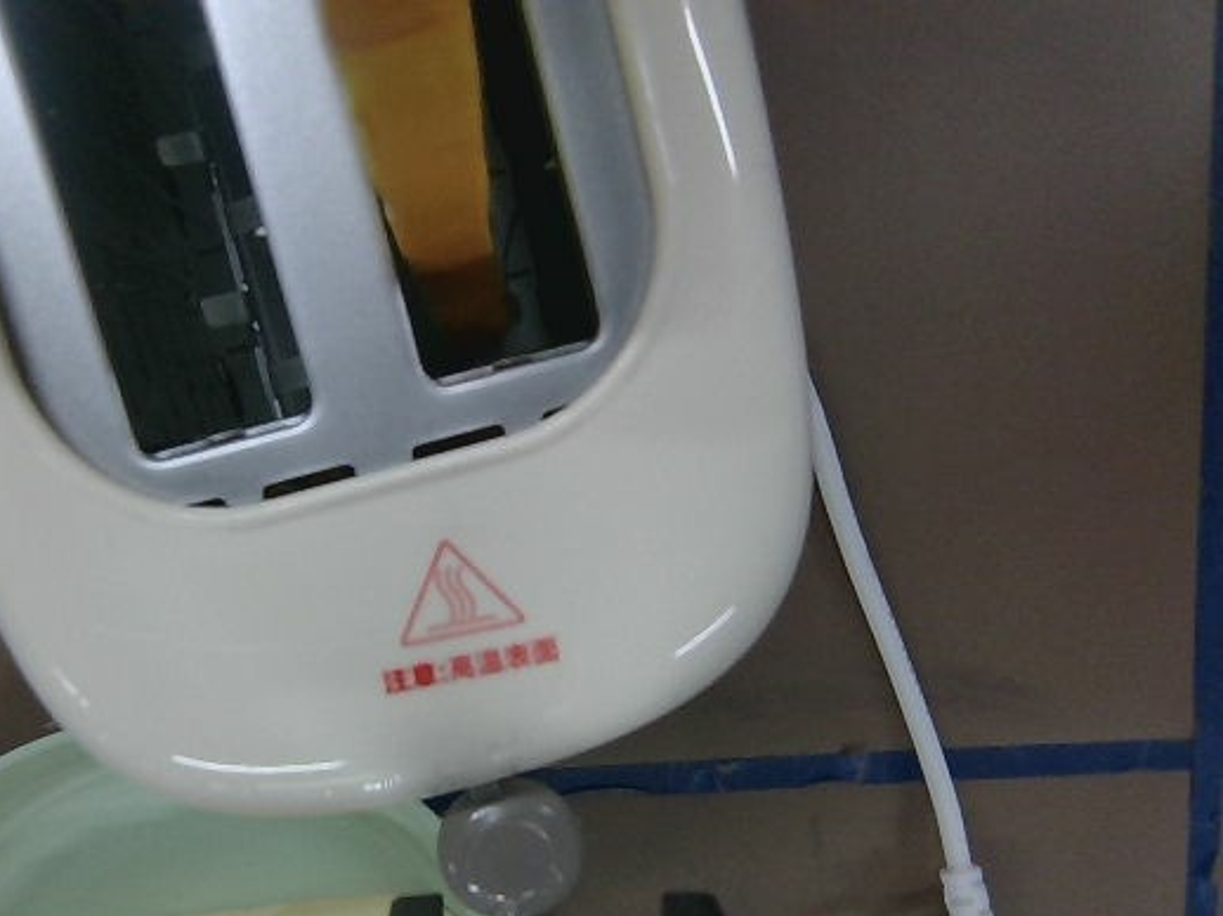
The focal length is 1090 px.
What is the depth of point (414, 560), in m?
0.15
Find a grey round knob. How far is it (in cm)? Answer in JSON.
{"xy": [508, 853], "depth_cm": 18.1}
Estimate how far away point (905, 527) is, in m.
0.31
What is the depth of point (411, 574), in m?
0.15
